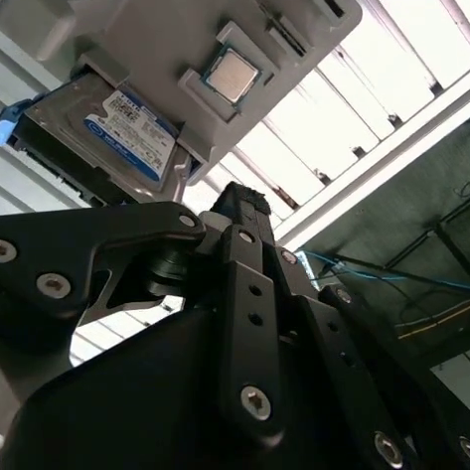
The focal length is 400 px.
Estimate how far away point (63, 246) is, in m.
0.081
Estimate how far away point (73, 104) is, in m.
0.240
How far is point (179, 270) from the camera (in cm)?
11.0
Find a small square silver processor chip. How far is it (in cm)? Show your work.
Location: (233, 75)
Endpoints: (215, 62), (249, 90)
Apparent size = √((249 - 215)² + (90 - 62)²) = 44 px
Real size ≈ 3.5 cm
Distance from the camera = focal length · real size / apparent size = 400 · 3.5 / 44 = 31.8 cm
